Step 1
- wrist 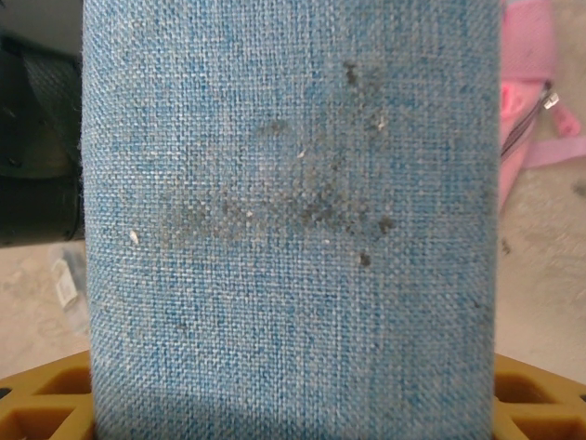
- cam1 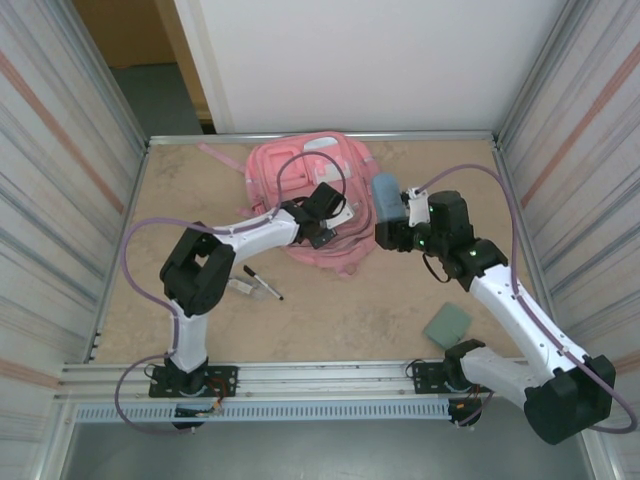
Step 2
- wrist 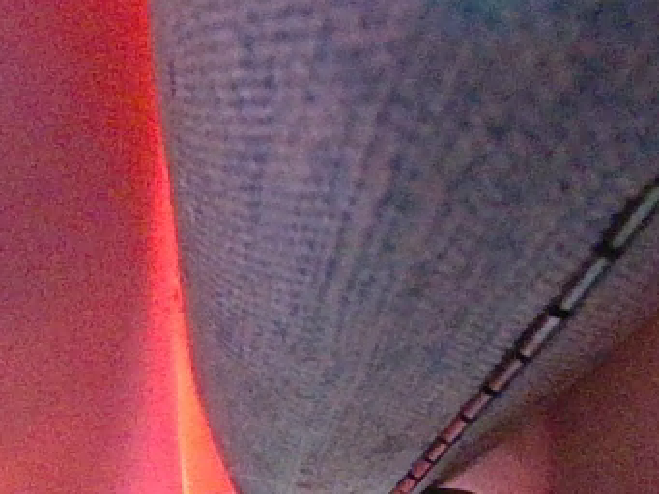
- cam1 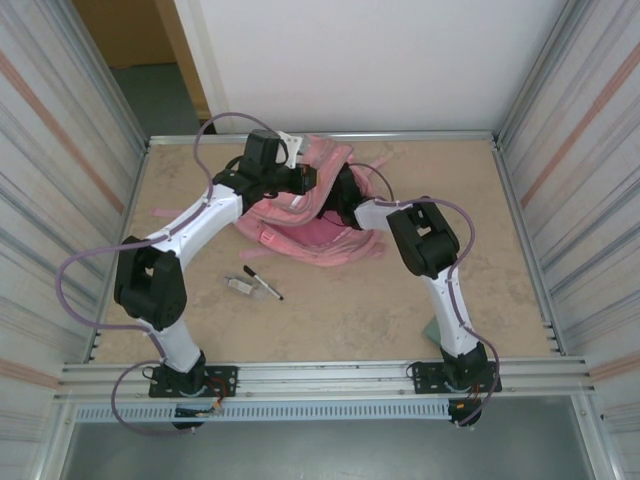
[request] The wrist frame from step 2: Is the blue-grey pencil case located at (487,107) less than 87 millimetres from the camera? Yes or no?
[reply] Yes.
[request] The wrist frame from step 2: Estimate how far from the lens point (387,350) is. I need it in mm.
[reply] 67 millimetres.
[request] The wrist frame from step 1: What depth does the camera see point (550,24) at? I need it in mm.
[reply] 346 millimetres.
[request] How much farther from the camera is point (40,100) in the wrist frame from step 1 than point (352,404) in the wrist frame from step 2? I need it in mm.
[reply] 55 millimetres.
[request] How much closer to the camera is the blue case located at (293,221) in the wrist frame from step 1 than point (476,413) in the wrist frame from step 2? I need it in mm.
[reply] 27 millimetres.
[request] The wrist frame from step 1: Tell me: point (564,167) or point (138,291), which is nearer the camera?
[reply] Point (138,291).
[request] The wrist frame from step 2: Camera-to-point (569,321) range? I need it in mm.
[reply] 65 millimetres.
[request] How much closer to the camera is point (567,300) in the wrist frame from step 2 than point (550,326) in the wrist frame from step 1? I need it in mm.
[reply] 187 millimetres.
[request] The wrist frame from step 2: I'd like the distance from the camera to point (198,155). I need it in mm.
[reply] 66 millimetres.
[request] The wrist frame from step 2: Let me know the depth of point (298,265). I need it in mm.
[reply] 63 millimetres.
